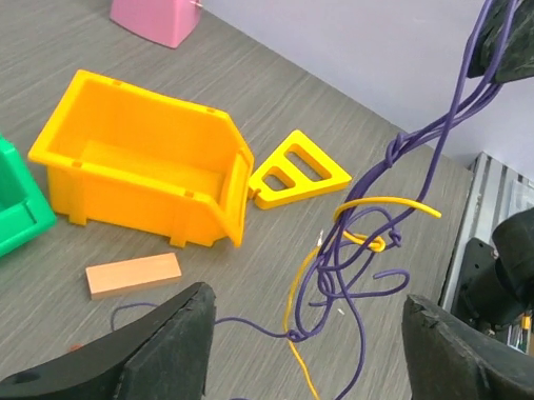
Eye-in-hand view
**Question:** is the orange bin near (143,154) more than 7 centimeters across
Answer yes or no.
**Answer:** yes

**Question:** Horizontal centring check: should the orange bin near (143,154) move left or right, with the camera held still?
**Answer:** right

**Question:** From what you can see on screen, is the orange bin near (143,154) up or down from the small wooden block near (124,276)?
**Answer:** up

